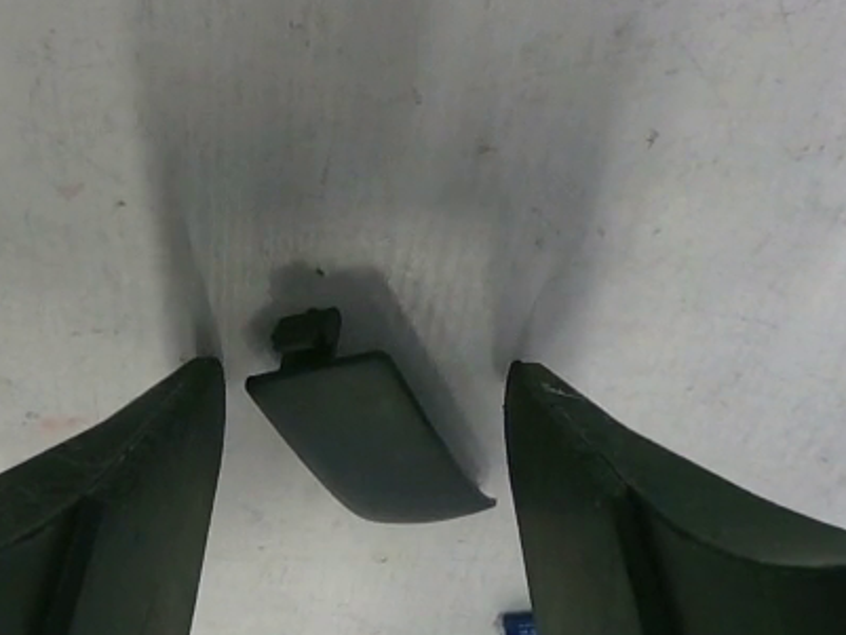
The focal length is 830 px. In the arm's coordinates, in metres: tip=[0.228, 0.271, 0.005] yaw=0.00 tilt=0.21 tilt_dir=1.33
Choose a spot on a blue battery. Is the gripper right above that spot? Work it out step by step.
Blue battery: pixel (515, 625)
Spot straight below the gripper: (361, 380)
Error right in the image ≈ 0.037 m
Error up in the image ≈ -0.084 m
Image right, in the arm's axes = (cos(yaw), sin(yaw)) = (cos(0.00), sin(0.00)) = (1.000, 0.000)
Image up, in the arm's axes = (-sin(yaw), cos(yaw)) = (0.000, 1.000)
Move = error right × image right + error up × image up = 0.037 × (1.000, 0.000) + (-0.084) × (0.000, 1.000) = (0.037, -0.084) m
New position = tip + move = (0.228, 0.271) + (0.037, -0.084) = (0.265, 0.187) m
Length of the move = √(0.037² + (-0.084)²) = 0.092 m
Lined up (within 0.02 m)? 0.092 ≥ 0.02, so no
